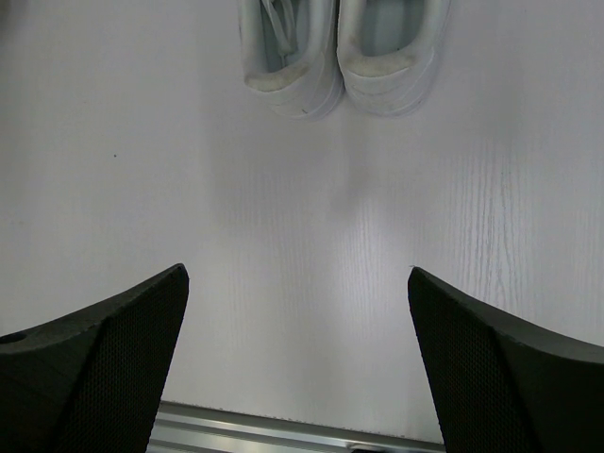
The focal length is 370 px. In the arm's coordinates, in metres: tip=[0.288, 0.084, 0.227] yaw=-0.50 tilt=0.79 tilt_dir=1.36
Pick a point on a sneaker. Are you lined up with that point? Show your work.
Sneaker: pixel (288, 35)
Where the gripper would land, going straight down: (360, 218)
Error right in the picture: about -0.057 m
Error up in the picture: about 0.154 m
Picture right, in the arm's axes = (cos(yaw), sin(yaw)) = (cos(-0.50), sin(-0.50)) = (0.878, -0.479)
Picture up, in the arm's axes = (-sin(yaw), cos(yaw)) = (0.479, 0.878)
Move = error right * picture right + error up * picture up = -0.057 * (0.878, -0.479) + 0.154 * (0.479, 0.878) = (0.024, 0.163) m
New position = tip + move = (0.288, 0.084) + (0.024, 0.163) = (0.312, 0.247) m
Length of the move = sqrt(0.024^2 + 0.163^2) = 0.165 m
Lined up (within 0.02 m)? 0.165 >= 0.02, so no
